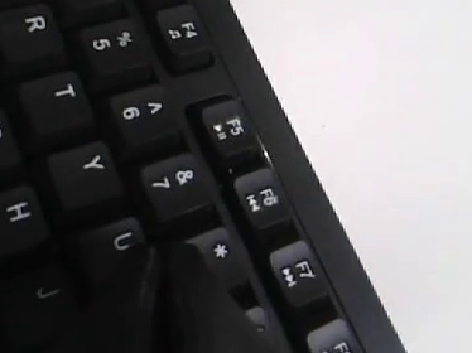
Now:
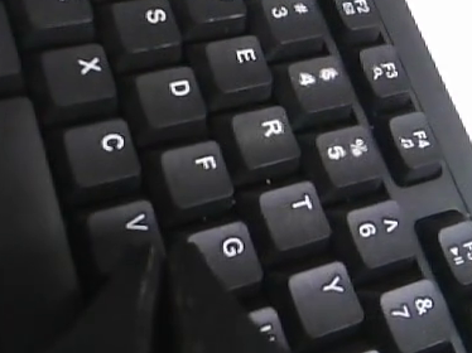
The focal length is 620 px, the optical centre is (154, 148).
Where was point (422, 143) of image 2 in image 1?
[189, 33]
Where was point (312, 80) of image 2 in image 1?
out of view
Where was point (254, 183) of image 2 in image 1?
[18, 76]
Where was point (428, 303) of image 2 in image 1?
[189, 174]
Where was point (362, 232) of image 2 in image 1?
[126, 115]
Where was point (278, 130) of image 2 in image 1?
[41, 25]
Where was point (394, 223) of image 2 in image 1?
[158, 106]
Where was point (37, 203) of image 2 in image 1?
out of view
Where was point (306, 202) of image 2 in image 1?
[68, 90]
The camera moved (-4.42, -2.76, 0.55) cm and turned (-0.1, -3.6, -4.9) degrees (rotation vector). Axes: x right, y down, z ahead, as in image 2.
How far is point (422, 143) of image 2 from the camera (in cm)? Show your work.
In image 1: (189, 33)
Lens distortion: small
Without the rotation = (189, 33) rotated by (0.1, 3.6, 4.9) degrees = (238, 36)
Shift in x = 238 - 422 = -184 px
Pixels from centre = 238 - 154 = 84 px
Depth = (focal length × move right - pixels from centre × move ahead) / shift = (620 × (-4.42) - 84 × 0.55) / (-184) = (-2740.4 - 46.2) / (-184) = -2786.6 / (-184) = 15.1 cm
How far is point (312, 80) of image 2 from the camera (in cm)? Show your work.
In image 1: out of view, so can't triangulate
Estimated depth ≈ 15.3 cm
